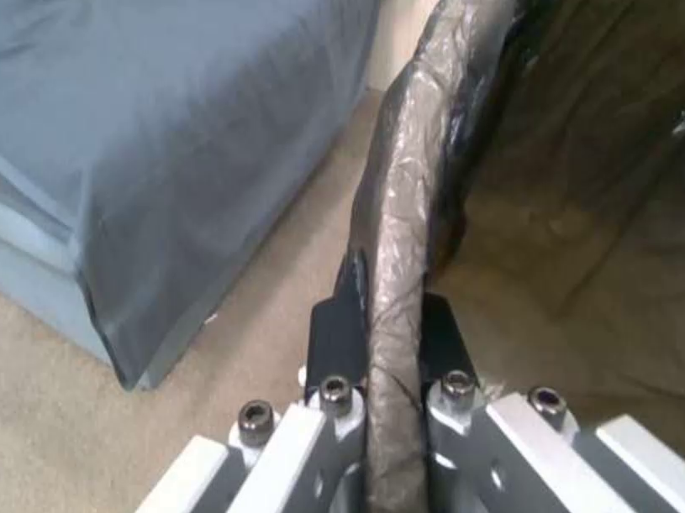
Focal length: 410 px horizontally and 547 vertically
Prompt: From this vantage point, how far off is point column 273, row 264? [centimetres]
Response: 73.5 cm.

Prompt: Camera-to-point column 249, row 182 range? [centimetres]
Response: 56.2 cm.

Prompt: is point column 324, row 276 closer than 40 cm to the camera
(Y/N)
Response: N.

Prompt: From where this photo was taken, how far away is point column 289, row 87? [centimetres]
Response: 60.3 cm.

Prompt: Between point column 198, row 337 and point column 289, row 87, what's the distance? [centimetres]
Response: 31.6 cm.

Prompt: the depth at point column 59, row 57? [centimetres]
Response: 46.6 cm.

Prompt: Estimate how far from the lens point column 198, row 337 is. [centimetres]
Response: 64.0 cm.

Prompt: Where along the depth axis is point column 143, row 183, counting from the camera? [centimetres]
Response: 40.4 cm.

